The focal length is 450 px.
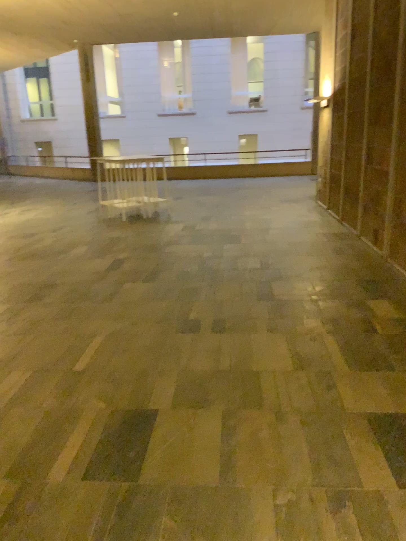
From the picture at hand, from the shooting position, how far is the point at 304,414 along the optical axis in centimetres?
258

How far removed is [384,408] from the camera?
2617 millimetres

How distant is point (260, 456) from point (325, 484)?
34cm

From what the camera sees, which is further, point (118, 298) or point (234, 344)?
point (118, 298)

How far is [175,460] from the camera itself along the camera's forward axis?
2.24 meters

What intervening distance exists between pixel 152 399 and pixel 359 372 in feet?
4.53

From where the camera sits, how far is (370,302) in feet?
13.7

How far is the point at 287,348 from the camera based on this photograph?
11.1 feet

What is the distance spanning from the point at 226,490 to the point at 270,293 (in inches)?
105

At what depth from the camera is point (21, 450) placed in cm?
237

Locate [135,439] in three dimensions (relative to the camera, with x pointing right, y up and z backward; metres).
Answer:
(-0.36, -0.93, -2.41)

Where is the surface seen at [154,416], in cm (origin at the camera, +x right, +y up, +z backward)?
(-28, -88, -262)

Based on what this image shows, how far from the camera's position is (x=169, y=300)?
4465 mm

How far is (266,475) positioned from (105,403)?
1.10 m

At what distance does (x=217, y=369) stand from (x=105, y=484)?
119cm

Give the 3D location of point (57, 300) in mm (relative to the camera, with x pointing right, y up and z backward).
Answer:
(-1453, -356, -4531)

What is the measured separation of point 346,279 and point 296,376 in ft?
7.00

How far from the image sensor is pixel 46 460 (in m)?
2.28

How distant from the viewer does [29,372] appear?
10.4 ft
